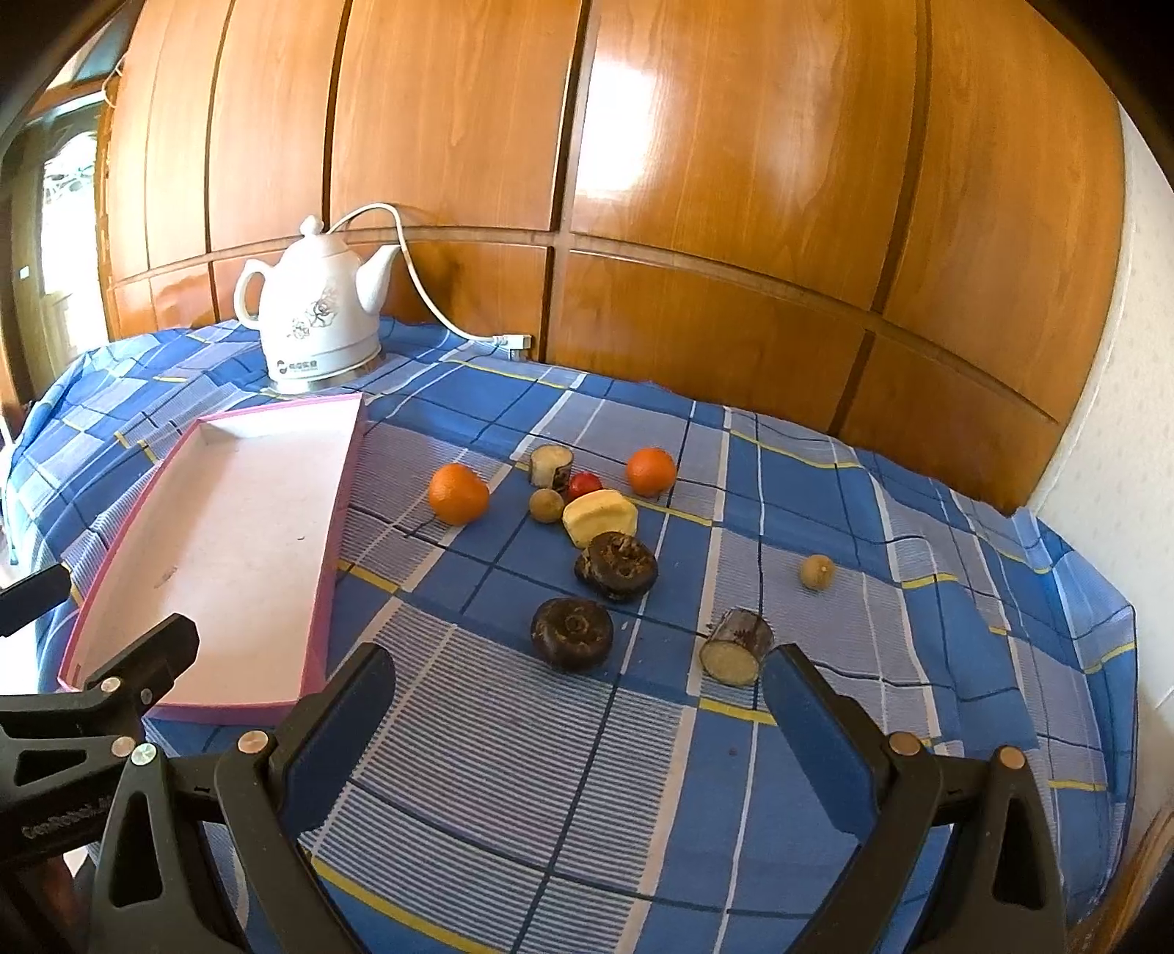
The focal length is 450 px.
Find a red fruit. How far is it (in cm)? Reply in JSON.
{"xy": [585, 483], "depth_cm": 32.3}
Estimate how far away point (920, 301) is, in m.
0.36
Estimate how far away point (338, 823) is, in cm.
13.8
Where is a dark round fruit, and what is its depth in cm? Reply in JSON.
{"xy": [571, 632], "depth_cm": 21.7}
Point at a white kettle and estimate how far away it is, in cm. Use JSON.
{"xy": [318, 329], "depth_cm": 38.8}
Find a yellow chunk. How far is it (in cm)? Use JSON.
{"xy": [600, 516], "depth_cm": 29.5}
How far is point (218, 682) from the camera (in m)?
0.17
